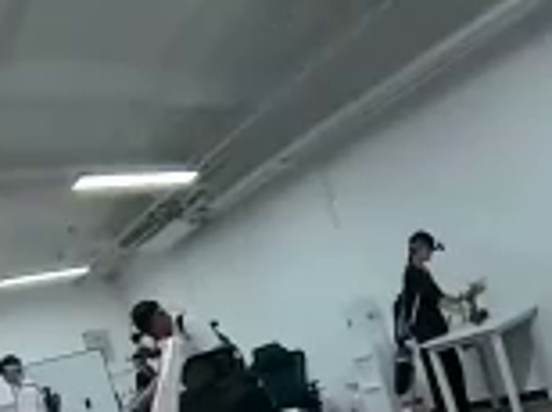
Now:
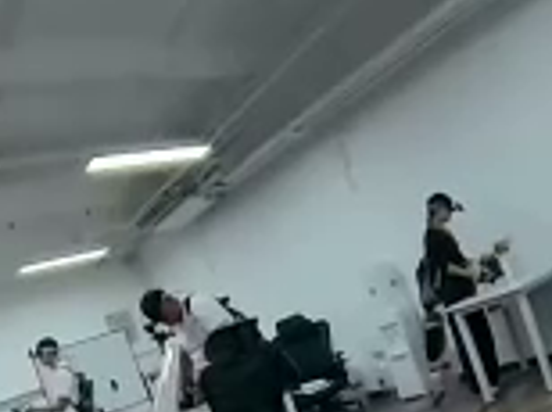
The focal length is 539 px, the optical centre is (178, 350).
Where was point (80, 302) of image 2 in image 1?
[57, 319]
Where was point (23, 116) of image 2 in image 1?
[14, 131]
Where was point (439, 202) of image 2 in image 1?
[420, 240]
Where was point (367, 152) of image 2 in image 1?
[351, 187]
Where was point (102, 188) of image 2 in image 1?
[87, 206]
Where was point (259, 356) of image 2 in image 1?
[239, 381]
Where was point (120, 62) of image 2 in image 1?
[113, 84]
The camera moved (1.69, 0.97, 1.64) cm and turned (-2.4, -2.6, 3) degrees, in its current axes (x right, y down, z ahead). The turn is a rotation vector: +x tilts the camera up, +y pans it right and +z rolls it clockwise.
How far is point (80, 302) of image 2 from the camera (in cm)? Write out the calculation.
Same point in image 1: (57, 319)
Lens distortion: small
Corrected for the turn = (57, 319) rotated by (2.4, 2.6, -3) degrees = (80, 302)
Shift in x = 80 - 80 = 0 px, too small to triangulate
Depth by eye ~ 672.5 cm
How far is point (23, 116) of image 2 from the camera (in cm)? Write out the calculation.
Same point in image 1: (14, 131)
Lens distortion: too large to triangulate
Depth by eye ~ 471.9 cm
